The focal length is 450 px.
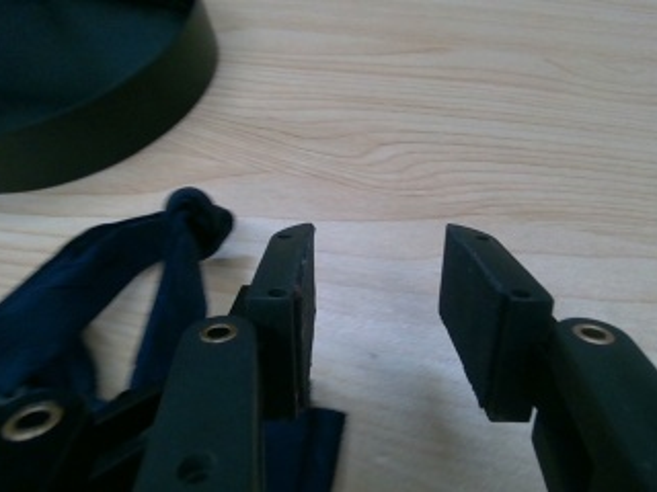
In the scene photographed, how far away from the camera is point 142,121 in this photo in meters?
0.18

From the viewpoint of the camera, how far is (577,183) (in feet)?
0.52

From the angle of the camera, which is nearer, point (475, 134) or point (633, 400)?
point (633, 400)

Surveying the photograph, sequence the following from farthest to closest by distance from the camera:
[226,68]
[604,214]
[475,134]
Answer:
1. [226,68]
2. [475,134]
3. [604,214]

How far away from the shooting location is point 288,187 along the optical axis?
0.563 ft

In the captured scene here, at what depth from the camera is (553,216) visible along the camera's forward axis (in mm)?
152

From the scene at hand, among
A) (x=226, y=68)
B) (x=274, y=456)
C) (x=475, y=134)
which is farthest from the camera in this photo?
(x=226, y=68)

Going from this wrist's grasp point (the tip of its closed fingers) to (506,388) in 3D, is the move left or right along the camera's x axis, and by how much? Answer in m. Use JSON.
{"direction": "right", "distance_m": 0.018}

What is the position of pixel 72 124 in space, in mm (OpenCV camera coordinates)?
(-94, -45, 167)

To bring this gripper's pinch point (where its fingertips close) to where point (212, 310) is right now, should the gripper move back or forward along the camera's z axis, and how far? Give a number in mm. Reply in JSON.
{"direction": "forward", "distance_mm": 27}

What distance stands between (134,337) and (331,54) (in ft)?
0.51

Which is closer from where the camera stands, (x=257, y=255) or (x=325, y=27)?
(x=257, y=255)

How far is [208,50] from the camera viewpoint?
0.684 feet

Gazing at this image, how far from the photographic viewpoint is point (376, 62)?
0.21 meters

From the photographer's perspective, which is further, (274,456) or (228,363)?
(274,456)

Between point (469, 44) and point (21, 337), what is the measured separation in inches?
8.32

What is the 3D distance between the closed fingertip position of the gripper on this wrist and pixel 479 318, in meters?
0.04

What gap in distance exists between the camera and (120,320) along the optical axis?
0.483 feet

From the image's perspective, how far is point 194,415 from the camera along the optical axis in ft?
0.18

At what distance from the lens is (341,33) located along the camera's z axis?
0.744ft

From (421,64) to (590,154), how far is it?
0.09 meters

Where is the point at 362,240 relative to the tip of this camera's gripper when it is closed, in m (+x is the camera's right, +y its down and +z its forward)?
(-0.001, -0.008, 0.042)

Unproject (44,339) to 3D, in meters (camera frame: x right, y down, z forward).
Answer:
(-0.074, 0.024, 0.118)

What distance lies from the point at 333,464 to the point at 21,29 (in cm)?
29.2

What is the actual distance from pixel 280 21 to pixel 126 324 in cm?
17.8

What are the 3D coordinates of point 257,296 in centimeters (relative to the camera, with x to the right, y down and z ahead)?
(-1.2, 0.8, 7.5)

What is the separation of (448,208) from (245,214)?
0.243 feet
